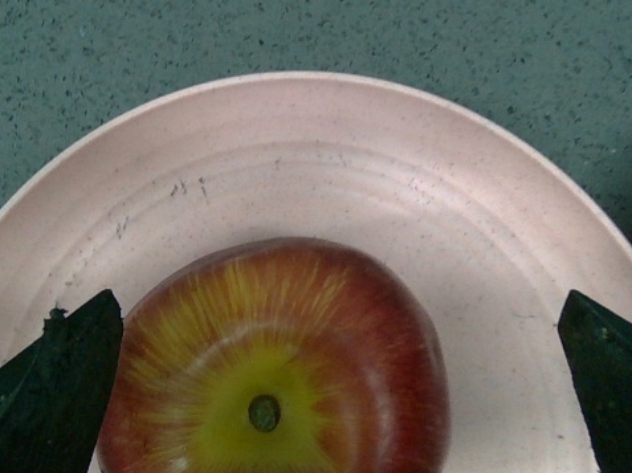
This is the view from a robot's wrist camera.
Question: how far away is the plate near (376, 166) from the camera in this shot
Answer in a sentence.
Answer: The plate has a depth from the camera of 0.179 m.

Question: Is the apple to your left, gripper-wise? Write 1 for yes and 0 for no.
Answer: 1

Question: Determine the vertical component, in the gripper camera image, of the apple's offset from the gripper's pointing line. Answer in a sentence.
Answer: The TCP, moving up or down in the tool frame to center on the apple, needs to go 0.011 m down.

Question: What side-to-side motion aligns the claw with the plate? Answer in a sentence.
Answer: Laterally, the plate lies away from the gripper tips by 0.020 m right.

